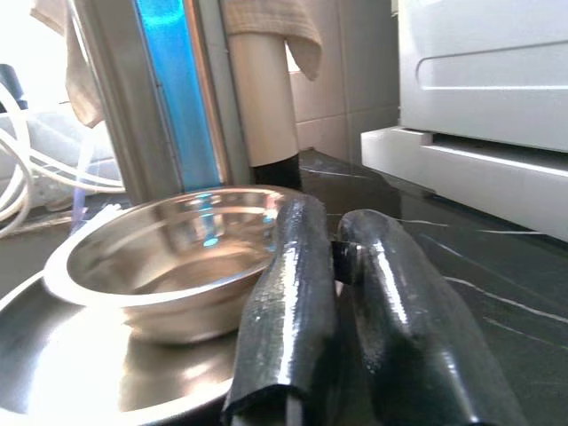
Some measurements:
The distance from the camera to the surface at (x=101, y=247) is 200 millimetres.
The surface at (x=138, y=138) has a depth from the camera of 278 millimetres.
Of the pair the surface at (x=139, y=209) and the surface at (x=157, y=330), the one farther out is the surface at (x=139, y=209).
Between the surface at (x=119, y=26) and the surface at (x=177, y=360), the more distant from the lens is the surface at (x=119, y=26).
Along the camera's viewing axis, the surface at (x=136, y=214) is 219 millimetres out.
